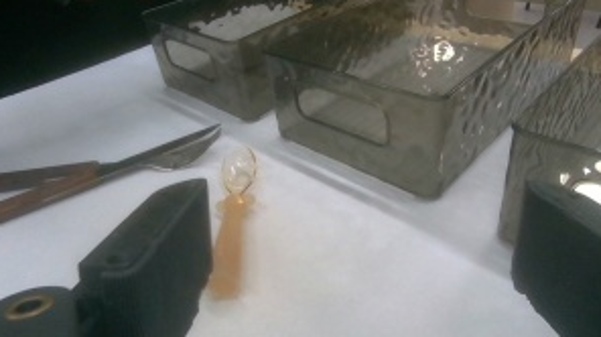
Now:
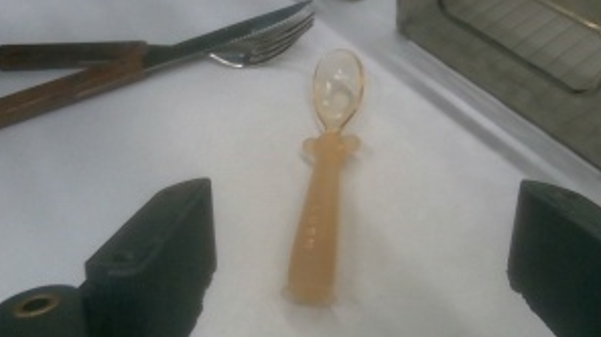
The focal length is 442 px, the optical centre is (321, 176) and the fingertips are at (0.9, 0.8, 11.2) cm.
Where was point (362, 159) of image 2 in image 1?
[258, 211]
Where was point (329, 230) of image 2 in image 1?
[235, 253]
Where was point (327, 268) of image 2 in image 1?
[235, 275]
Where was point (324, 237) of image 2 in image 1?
[231, 257]
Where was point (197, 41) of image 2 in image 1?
[137, 157]
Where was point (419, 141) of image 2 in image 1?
[296, 195]
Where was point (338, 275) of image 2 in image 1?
[242, 278]
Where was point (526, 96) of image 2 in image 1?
[363, 158]
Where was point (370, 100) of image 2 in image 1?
[263, 177]
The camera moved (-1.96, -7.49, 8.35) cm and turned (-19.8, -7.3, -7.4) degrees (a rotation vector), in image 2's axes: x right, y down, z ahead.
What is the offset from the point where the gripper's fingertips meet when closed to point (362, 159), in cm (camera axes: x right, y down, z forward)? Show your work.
In image 1: (258, 211)
Lens distortion: small
With the camera's turn undone = (258, 211) rotated by (19.8, 7.3, 7.4) degrees = (320, 51)
Parallax in y = 51 - 159 = -108 px
Pixels from centre = 51 - 176 = -125 px
Depth = (focal length * move down - pixels from centre * move ahead) / parallax = (442 * (-7.49) - (-125) * 8.35) / (-108) = (-3310.58 - (-1043.75)) / (-108) = -2266.83 / (-108) = 21.0 cm
Right of the camera = (x - centre x) * depth / focal length = (362 - 321) * 21.0 / 442 = 1.9 cm
Down from the camera = (y - centre y) * depth / focal length = (159 - 176) * 21.0 / 442 = -0.8 cm
From the fingertips = (right, down, depth) - fingertips = (1.9, -0.8, 21.0) - (0.9, 0.8, 11.2) = (1.0, -1.6, 9.8) cm
If I closed now, would that point be between the fingertips? no
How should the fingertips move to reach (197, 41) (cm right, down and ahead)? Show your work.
In image 1: (137, 157)
Lens distortion: small
With the camera's turn undone = (137, 157) rotated by (19.8, 7.3, 7.4) degrees = (202, -22)
Parallax in y = -22 - 41 = -63 px
Pixels from centre = -22 - 176 = -198 px
Depth = (focal length * move down - pixels from centre * move ahead) / parallax = (442 * (-7.49) - (-198) * 8.35) / (-63) = (-3310.58 - (-1653.3)) / (-63) = -1657.28 / (-63) = 26.3 cm
Right of the camera = (x - centre x) * depth / focal length = (197 - 321) * 26.3 / 442 = -7.4 cm
Down from the camera = (y - centre y) * depth / focal length = (41 - 176) * 26.3 / 442 = -8.0 cm
From the fingertips = (right, down, depth) - fingertips = (-7.4, -8.0, 26.3) - (0.9, 0.8, 11.2) = (-8.3, -8.8, 15.1) cm
If I closed now, would that point be between the fingertips? no
